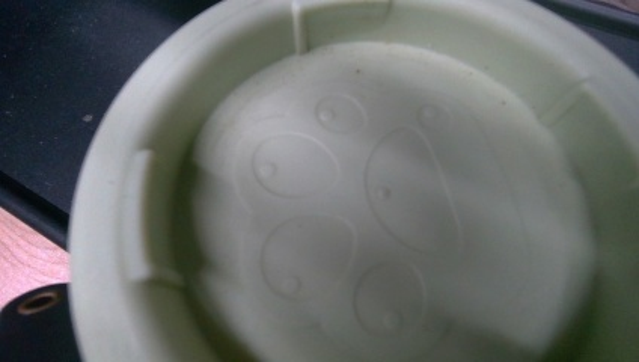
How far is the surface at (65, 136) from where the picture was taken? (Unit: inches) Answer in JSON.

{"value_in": 5.1}

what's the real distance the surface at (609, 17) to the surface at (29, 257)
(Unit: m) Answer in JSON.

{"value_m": 0.268}

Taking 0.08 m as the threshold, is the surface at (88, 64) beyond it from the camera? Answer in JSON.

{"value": true}

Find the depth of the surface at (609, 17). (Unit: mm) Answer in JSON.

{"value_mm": 150}

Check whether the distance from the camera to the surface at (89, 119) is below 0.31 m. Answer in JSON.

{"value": true}

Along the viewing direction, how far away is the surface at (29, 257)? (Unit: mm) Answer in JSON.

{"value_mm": 126}

